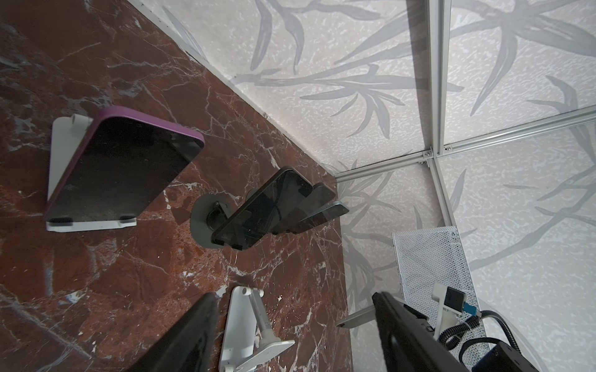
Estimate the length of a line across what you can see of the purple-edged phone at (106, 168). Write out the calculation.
Physical size ~ 8.0 cm
Edge pixels: (76, 151), (157, 196)
Size in pixels = sqrt((157 - 76)**2 + (196 - 151)**2) = 93 px
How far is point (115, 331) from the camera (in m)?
0.220
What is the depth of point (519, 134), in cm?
65.1
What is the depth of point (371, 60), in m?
0.448
